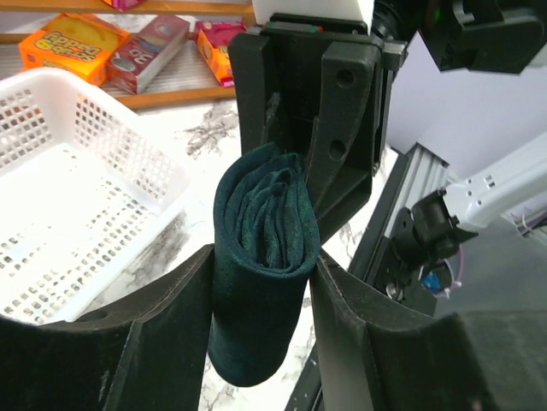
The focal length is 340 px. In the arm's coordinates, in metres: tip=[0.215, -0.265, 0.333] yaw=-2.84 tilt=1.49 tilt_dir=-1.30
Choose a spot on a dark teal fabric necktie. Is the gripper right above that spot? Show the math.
Dark teal fabric necktie: at (267, 231)
Where the gripper would land: (186, 369)
Error right in the image ~ -0.003 m
Error up in the image ~ 0.001 m
Image right, in the arm's axes = (cos(yaw), sin(yaw)) = (cos(-2.84), sin(-2.84)) = (-0.955, -0.297)
Image up, in the arm's axes = (-sin(yaw), cos(yaw)) = (0.297, -0.955)
Move = error right * image right + error up * image up = -0.003 * (-0.955, -0.297) + 0.001 * (0.297, -0.955) = (0.003, 0.000) m
New position = tip + move = (0.215, -0.265) + (0.003, 0.000) = (0.218, -0.265) m
Length of the move = sqrt(0.003**2 + 0.000**2) = 0.003 m
Lined up (within 0.02 m)? 0.003 < 0.02, so yes
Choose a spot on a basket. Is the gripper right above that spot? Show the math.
Basket: at (91, 190)
Where the gripper would land: (186, 369)
Error right in the image ~ -0.165 m
Error up in the image ~ 0.219 m
Image right, in the arm's axes = (cos(yaw), sin(yaw)) = (cos(-2.84), sin(-2.84)) = (-0.955, -0.297)
Image up, in the arm's axes = (-sin(yaw), cos(yaw)) = (0.297, -0.955)
Move = error right * image right + error up * image up = -0.165 * (-0.955, -0.297) + 0.219 * (0.297, -0.955) = (0.223, -0.160) m
New position = tip + move = (0.215, -0.265) + (0.223, -0.160) = (0.438, -0.425) m
Length of the move = sqrt(0.223**2 + (-0.160)**2) = 0.274 m
Lined up (within 0.02 m)? 0.274 >= 0.02, so no
